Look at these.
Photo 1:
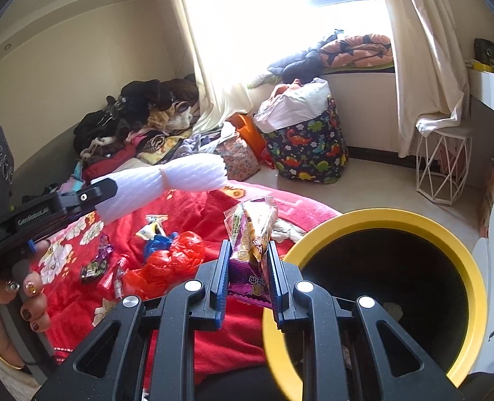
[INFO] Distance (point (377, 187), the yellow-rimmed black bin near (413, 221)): 1018 millimeters
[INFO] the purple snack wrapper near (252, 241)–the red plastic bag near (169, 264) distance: 187 millimeters
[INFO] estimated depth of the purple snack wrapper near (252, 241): 113 millimeters
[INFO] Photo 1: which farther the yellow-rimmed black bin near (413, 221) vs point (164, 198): point (164, 198)
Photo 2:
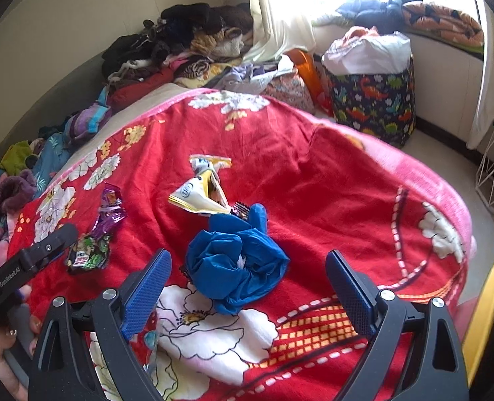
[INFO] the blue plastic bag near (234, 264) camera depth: 137 millimeters
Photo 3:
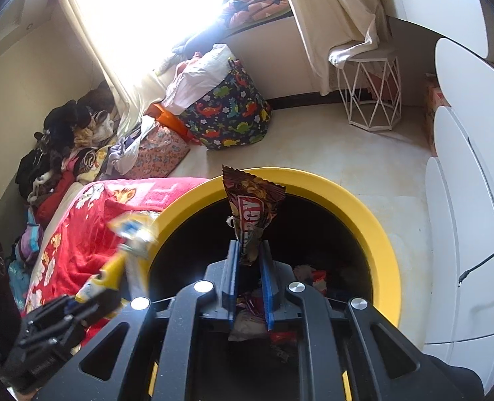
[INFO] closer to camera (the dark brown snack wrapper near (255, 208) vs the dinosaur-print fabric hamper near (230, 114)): the dark brown snack wrapper
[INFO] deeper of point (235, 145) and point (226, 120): point (235, 145)
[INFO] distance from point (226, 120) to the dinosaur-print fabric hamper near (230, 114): 41 millimeters
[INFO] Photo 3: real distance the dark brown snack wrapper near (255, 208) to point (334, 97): 1321 millimeters
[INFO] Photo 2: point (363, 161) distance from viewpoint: 182 millimeters
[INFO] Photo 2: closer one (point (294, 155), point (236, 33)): point (294, 155)
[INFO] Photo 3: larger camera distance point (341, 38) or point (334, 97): point (334, 97)
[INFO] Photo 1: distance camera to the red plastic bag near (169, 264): 253 millimeters
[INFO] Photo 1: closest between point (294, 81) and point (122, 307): point (122, 307)
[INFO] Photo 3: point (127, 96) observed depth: 1361 millimeters
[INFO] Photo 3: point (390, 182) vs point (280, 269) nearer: point (280, 269)
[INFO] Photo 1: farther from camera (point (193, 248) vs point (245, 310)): point (193, 248)
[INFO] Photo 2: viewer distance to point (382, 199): 162 millimeters
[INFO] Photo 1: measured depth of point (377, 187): 1054 millimeters
